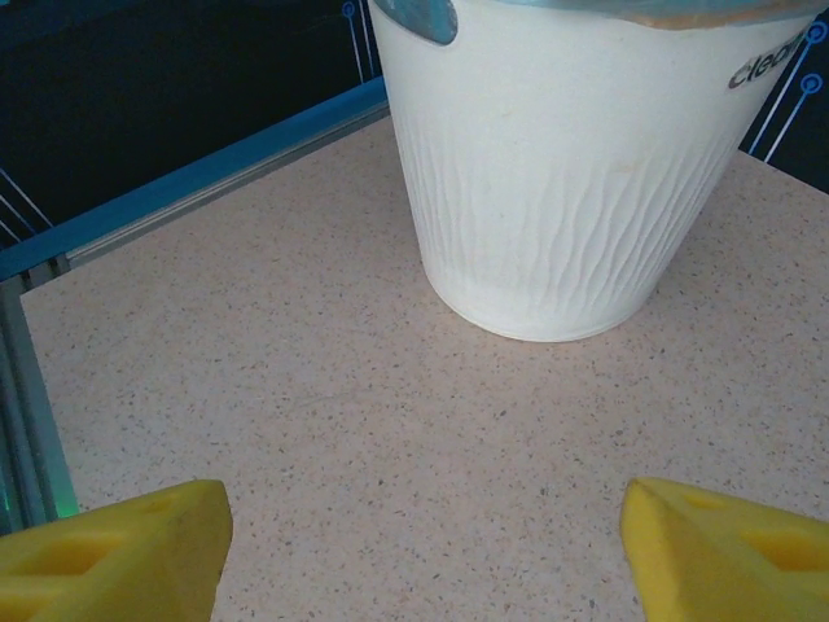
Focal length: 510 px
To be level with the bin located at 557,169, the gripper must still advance 21.4 cm.
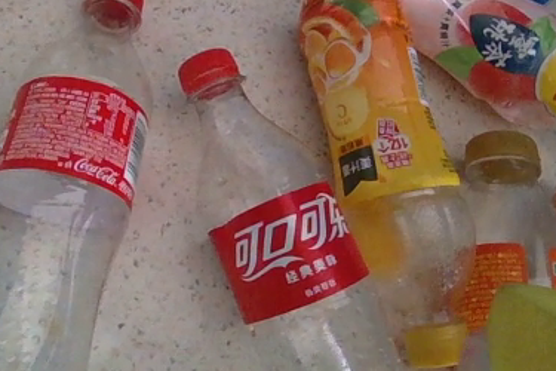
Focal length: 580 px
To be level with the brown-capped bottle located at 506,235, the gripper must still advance 17.2 cm.
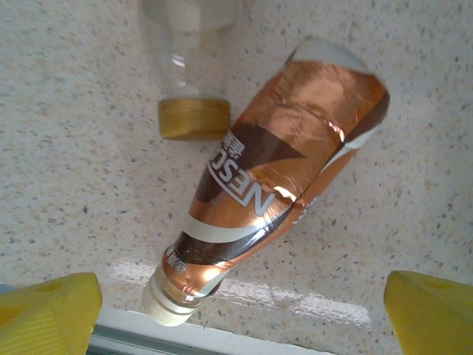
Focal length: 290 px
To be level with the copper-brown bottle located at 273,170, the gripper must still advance 4.1 cm.
